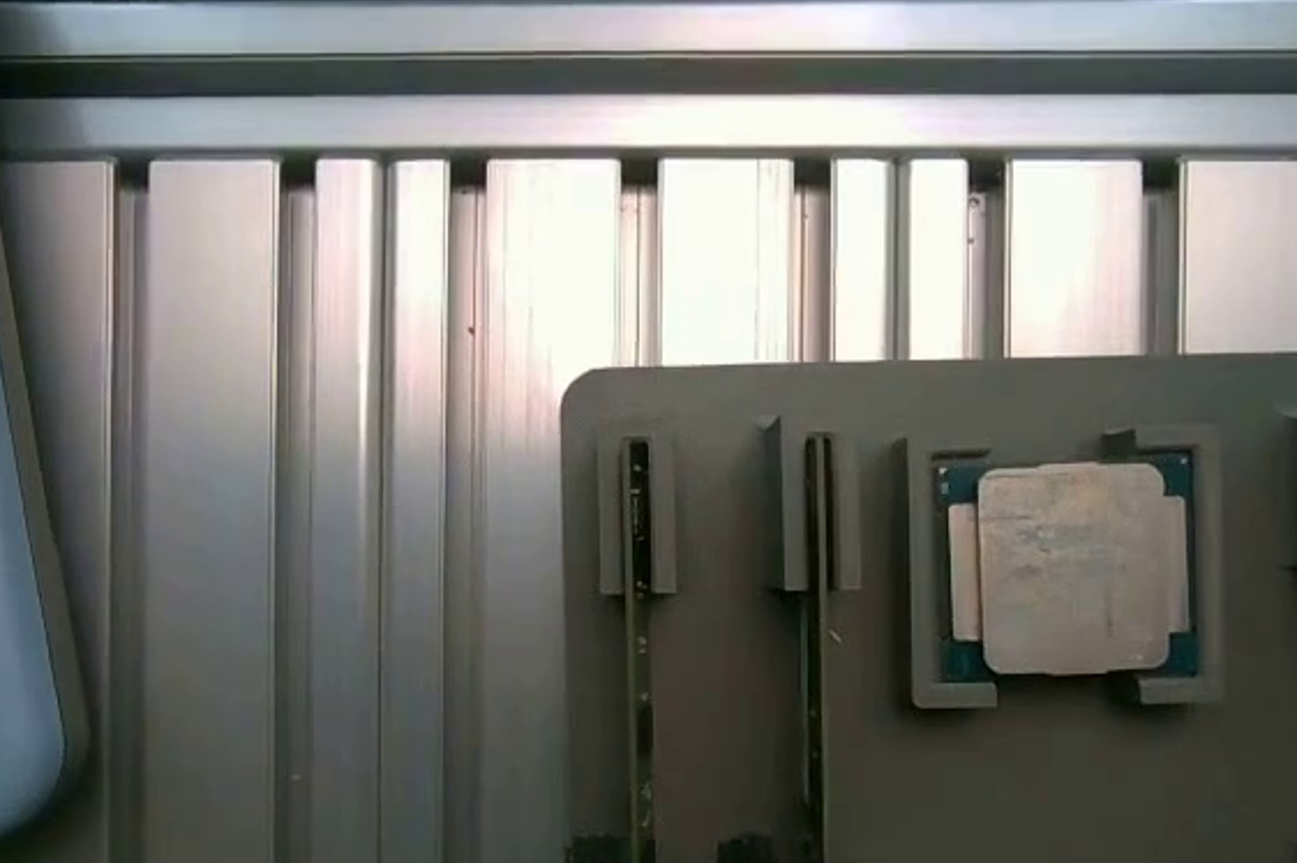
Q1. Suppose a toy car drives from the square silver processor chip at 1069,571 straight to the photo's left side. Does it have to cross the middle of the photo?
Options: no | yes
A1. yes

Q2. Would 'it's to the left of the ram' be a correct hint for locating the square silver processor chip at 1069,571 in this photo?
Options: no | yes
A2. no

